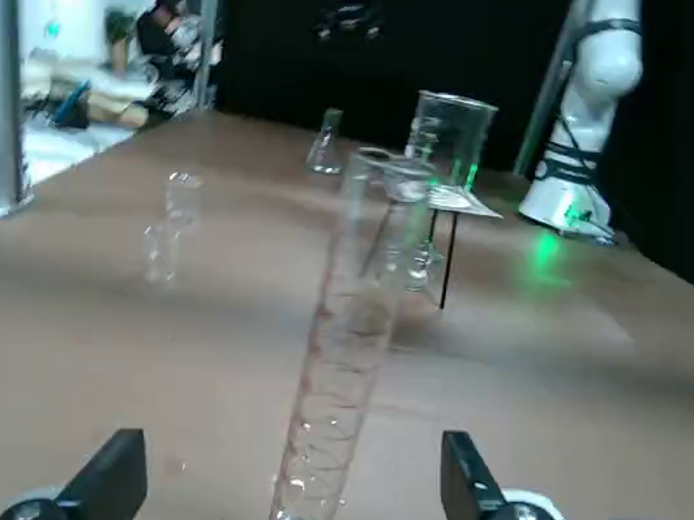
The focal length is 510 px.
point 461,57 depth (centimetres)	165
point 607,331 distance to camera (centimetres)	70
estimated 3D distance, point 388,239 to point 461,57 (centimetres)	164
depth of point 548,56 (centimetres)	165
point 552,190 camera distance (centimetres)	118
depth difference (point 262,185 farther than point 596,472) (centimetres)	57
